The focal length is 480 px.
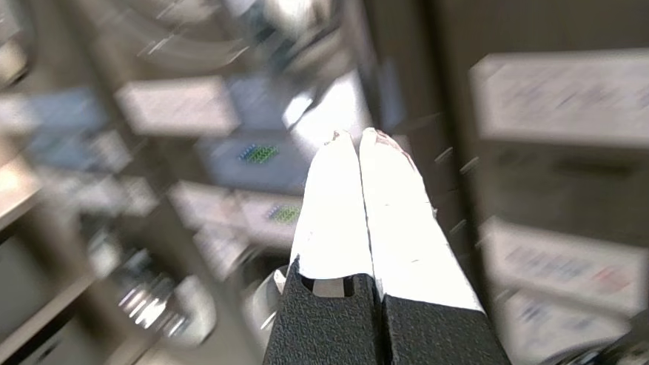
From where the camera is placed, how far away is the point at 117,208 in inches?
49.53

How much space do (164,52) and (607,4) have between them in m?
0.65

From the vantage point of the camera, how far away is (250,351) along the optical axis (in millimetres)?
1420

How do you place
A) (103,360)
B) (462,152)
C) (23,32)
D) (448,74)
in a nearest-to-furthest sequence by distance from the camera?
(448,74)
(462,152)
(23,32)
(103,360)

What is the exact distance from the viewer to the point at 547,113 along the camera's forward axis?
514 millimetres

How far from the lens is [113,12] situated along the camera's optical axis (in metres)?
0.82

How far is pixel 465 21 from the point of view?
51.0cm

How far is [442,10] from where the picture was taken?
526 millimetres

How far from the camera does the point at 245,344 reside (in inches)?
56.15

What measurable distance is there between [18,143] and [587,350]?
145.7 cm

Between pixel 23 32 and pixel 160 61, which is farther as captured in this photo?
pixel 23 32

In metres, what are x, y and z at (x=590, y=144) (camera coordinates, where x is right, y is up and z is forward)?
(0.280, 0.040, 0.509)

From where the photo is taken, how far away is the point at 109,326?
2031 mm

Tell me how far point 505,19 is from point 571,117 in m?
0.12

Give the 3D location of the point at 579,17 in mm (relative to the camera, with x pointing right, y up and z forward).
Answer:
(235, 152, 440)

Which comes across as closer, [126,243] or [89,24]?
[89,24]

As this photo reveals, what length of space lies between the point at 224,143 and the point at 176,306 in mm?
809

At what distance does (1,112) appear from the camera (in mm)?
1300

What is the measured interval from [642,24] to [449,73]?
211 millimetres

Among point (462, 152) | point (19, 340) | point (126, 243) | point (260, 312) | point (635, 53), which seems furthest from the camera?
point (19, 340)

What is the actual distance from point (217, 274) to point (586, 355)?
819mm

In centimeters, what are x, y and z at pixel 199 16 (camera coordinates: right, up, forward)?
(-19.5, 25.8, 73.6)

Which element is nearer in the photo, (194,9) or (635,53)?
(635,53)
